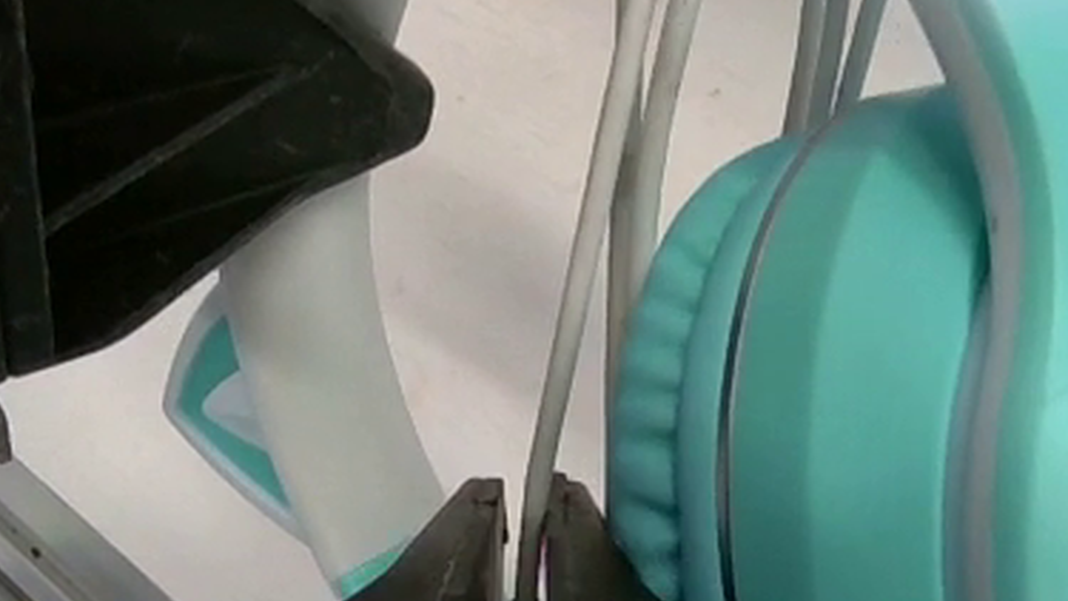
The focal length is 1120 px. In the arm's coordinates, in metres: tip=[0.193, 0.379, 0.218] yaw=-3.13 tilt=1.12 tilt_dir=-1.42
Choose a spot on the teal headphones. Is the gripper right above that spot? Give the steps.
Teal headphones: at (1026, 457)
Where the gripper would land: (728, 578)
Error right in the image ≈ 0.058 m
Error up in the image ≈ -0.002 m
Image right, in the arm's axes = (cos(yaw), sin(yaw)) = (cos(-3.13), sin(-3.13)) = (-1.000, -0.012)
Image up, in the arm's axes = (-sin(yaw), cos(yaw)) = (0.012, -1.000)
Move = error right * image right + error up * image up = 0.058 * (-1.000, -0.012) + (-0.002) * (0.012, -1.000) = (-0.058, 0.001) m
Goal = tip + move = (0.193, 0.379) + (-0.058, 0.001) = (0.135, 0.380) m
Distance to move = sqrt((-0.058)^2 + 0.001^2) = 0.058 m
Lined up (within 0.02 m)? 0.058 >= 0.02, so no
